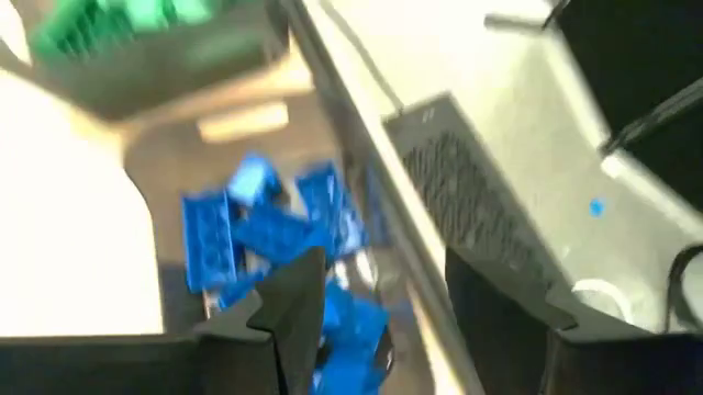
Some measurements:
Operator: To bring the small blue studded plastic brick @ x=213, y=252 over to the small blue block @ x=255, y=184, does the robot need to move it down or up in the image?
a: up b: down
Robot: a
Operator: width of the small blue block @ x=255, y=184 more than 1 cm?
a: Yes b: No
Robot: a
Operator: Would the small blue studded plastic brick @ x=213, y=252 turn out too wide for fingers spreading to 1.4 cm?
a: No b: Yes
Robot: b
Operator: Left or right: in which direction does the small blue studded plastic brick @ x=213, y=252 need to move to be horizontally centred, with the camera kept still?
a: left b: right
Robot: b
